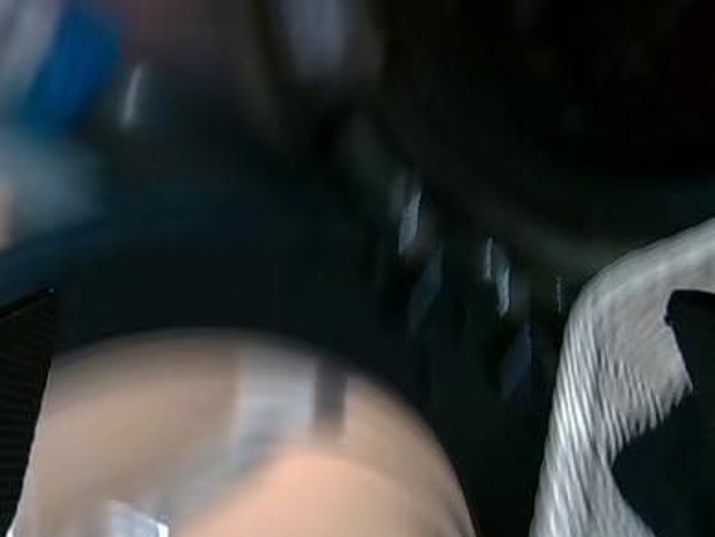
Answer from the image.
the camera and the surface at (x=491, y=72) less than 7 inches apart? No
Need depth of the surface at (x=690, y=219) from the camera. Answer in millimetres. About 372 millimetres.
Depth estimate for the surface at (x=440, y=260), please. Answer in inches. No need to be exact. Its depth is about 13 inches.
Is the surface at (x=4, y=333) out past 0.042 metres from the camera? Yes
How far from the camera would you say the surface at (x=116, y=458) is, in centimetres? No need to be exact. Around 26 centimetres.
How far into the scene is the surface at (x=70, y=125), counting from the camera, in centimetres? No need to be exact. I'd estimate 30 centimetres.
